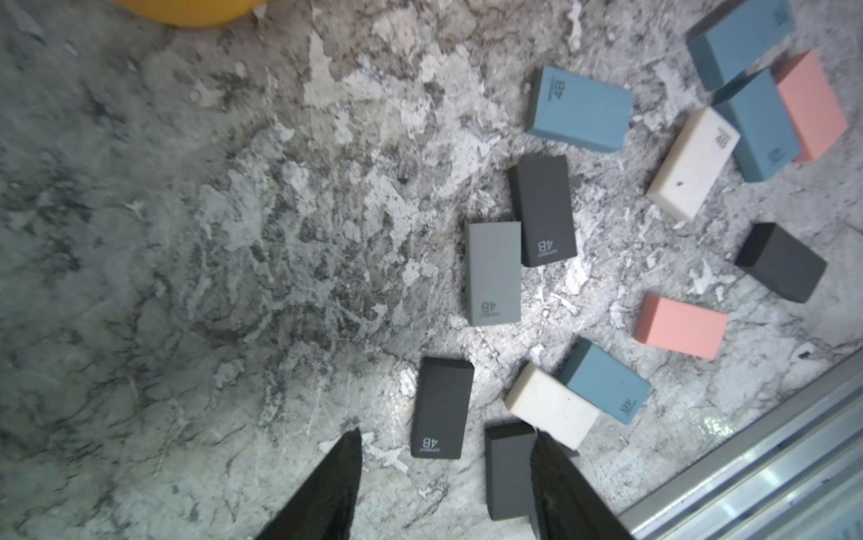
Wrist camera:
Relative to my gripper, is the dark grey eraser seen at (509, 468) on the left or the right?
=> Should be right.
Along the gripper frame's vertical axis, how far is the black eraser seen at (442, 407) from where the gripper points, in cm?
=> Go 2.7 cm down.
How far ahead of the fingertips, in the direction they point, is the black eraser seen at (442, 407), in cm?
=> 3.8 cm or so.
